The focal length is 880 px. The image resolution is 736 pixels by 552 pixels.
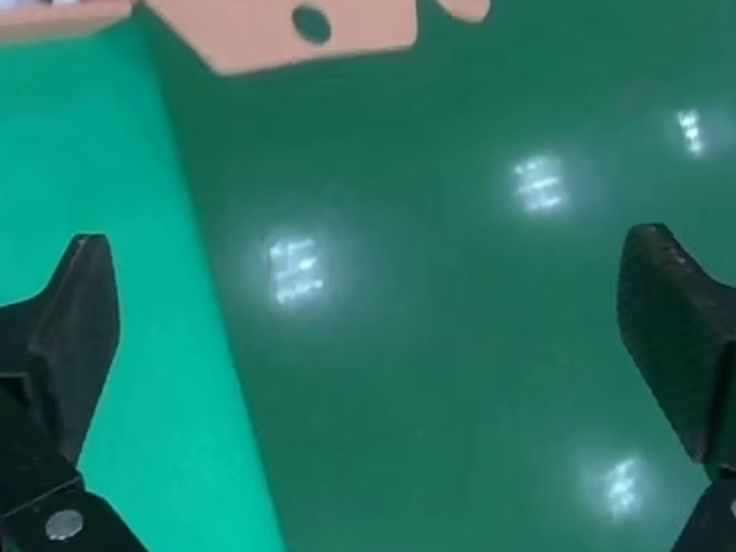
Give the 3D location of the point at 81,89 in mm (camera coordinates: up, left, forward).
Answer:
(91, 140, 411)

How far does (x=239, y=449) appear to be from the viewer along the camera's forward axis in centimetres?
46.2

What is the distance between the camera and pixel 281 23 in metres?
0.485

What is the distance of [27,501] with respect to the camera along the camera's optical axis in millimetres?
88

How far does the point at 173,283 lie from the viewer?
1.445 feet

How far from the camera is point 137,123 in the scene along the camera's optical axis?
429mm

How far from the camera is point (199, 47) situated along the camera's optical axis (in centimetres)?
44.9

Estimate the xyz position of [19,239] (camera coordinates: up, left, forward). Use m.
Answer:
(0.017, 0.162, 0.393)

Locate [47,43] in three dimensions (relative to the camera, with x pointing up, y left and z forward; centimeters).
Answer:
(11.2, 15.4, 40.2)

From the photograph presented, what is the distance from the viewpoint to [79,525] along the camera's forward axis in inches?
3.34

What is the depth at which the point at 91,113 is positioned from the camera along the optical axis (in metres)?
0.414

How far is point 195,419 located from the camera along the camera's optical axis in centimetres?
44.7
